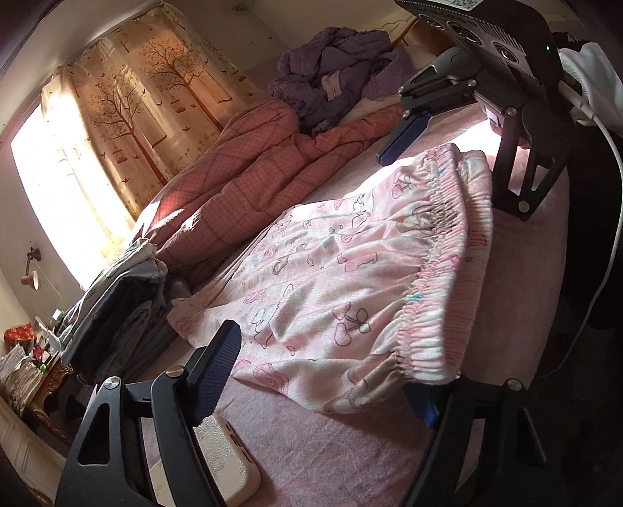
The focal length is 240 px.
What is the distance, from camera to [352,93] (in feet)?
1.972

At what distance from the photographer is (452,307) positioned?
76 mm

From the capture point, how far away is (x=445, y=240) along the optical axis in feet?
0.334

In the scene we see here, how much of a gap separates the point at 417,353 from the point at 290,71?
2.830 feet

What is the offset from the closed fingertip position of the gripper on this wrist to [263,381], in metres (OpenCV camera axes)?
(-0.031, 0.044, 0.009)

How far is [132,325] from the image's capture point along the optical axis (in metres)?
0.307

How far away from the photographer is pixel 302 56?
552 millimetres

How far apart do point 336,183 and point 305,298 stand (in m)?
0.361

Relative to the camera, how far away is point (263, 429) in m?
0.116

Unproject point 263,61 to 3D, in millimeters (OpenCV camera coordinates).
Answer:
(-358, -1503, 1319)

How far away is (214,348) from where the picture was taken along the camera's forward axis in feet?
0.283

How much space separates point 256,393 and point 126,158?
1604 millimetres

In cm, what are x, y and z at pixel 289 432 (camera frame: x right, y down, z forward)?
(-1.1, 9.5, 10.7)

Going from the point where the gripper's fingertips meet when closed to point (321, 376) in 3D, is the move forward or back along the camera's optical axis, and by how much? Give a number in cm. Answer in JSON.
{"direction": "back", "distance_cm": 3.0}

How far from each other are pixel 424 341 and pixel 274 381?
0.320 ft

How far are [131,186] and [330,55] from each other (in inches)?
49.79

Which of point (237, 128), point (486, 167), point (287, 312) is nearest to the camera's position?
point (486, 167)

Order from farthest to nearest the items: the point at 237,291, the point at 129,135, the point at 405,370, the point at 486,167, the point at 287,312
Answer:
the point at 129,135
the point at 237,291
the point at 287,312
the point at 486,167
the point at 405,370

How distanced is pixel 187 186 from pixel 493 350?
2.217ft

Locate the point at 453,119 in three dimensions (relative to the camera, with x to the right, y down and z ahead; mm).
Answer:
(269, -265, 332)

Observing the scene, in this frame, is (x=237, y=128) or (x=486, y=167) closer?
(x=486, y=167)

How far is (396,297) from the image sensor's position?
3.97 inches

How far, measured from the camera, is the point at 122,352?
291mm

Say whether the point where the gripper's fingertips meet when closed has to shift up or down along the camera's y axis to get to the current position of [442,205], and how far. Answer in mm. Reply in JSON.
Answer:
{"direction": "up", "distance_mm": 65}

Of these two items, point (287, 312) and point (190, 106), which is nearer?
point (287, 312)

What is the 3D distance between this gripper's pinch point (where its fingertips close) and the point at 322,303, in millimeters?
14

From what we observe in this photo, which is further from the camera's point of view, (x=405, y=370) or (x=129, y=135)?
(x=129, y=135)
